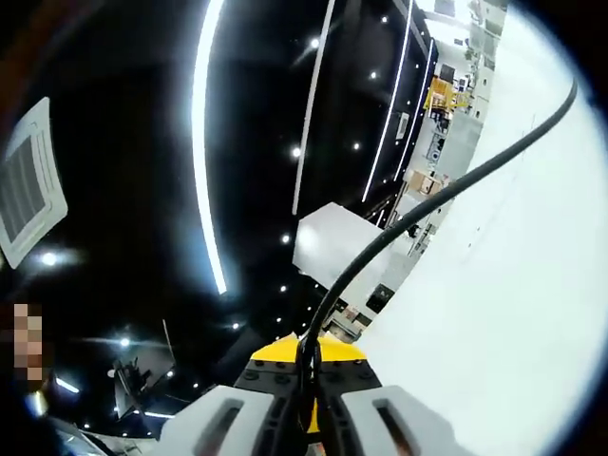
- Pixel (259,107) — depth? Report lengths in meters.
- Its depth is about 2.04 m.
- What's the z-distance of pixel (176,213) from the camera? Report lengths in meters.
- Depth: 1.96 m.
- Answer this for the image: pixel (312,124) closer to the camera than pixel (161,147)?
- no
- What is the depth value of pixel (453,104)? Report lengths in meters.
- 1.41 m from the camera.
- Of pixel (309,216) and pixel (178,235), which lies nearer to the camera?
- Pixel (178,235) is closer to the camera.
